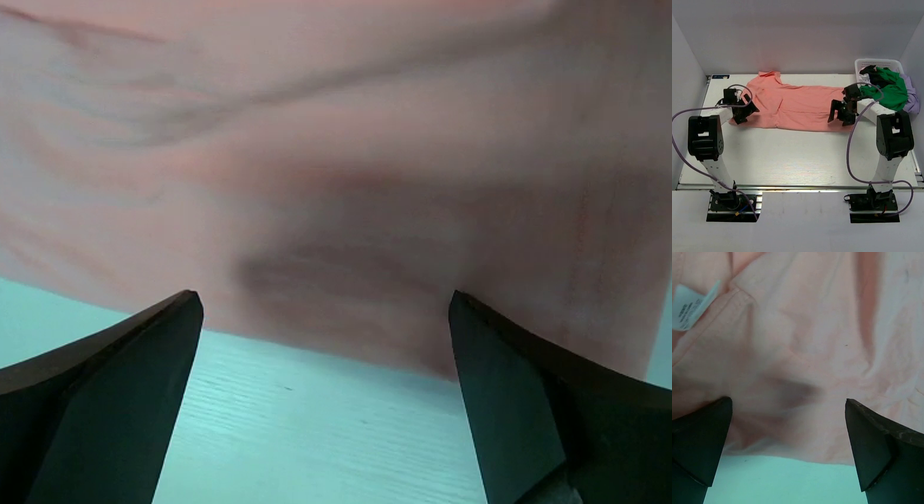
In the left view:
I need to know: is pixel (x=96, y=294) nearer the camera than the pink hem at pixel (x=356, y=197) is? nope
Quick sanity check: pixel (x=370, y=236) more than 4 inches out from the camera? yep
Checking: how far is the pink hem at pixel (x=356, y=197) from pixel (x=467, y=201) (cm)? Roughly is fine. 3 centimeters
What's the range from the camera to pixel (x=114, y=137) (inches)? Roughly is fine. 7 inches
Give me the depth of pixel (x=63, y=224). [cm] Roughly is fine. 20 centimeters
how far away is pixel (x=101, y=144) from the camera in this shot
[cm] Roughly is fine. 17 centimeters
